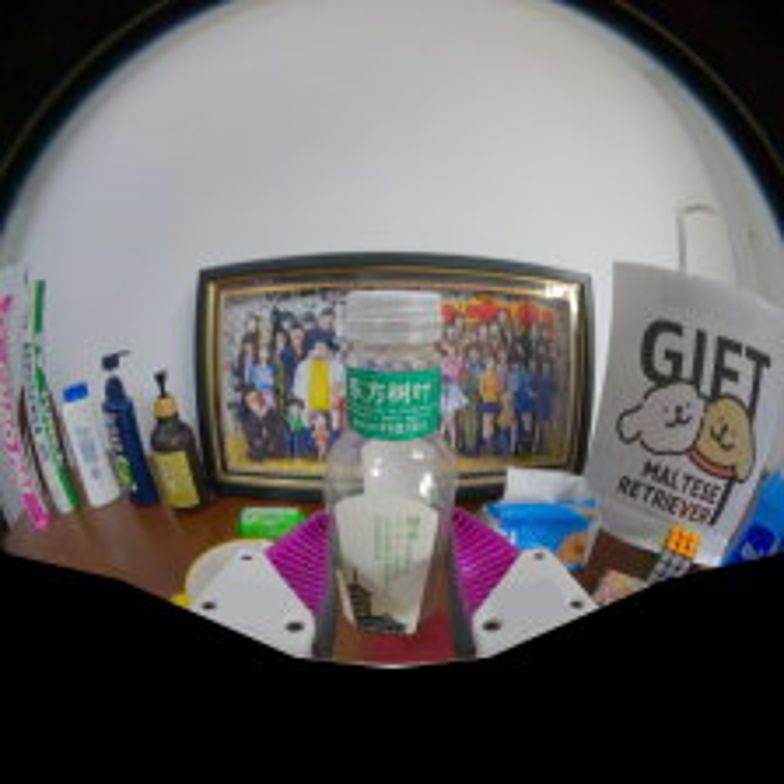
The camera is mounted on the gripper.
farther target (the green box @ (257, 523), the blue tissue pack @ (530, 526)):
The green box.
